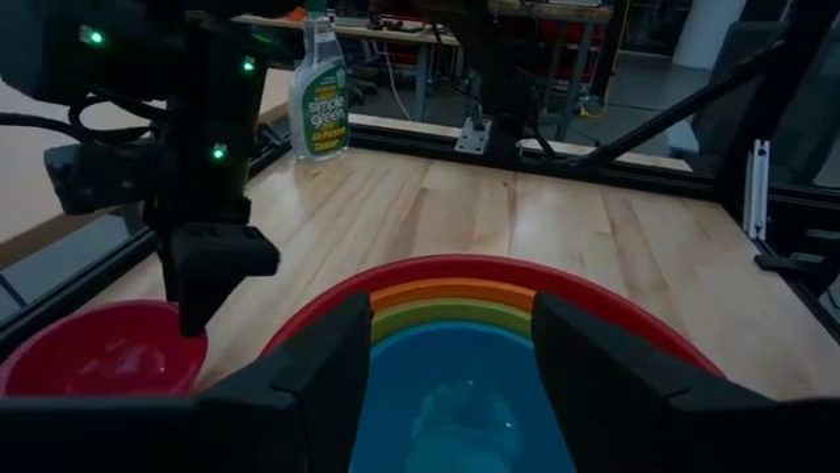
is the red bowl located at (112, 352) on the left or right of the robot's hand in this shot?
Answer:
left
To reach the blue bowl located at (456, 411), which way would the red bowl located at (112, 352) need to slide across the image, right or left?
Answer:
right
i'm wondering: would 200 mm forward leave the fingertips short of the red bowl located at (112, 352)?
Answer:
No
